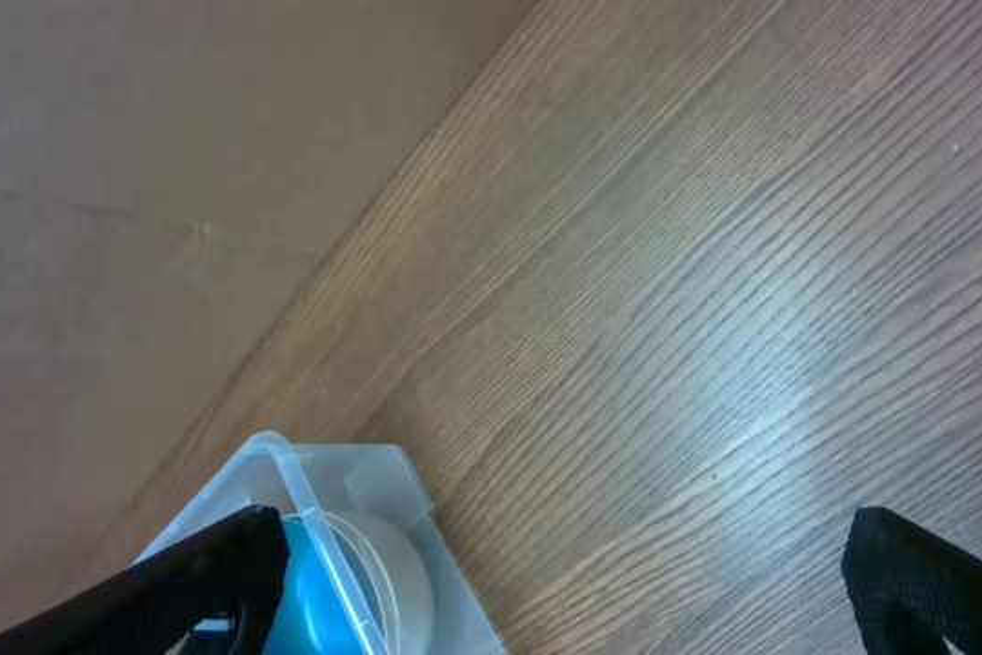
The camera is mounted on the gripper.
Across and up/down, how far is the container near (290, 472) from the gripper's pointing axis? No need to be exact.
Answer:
left 18 centimetres / down 19 centimetres
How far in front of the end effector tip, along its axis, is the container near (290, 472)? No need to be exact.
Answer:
25 centimetres
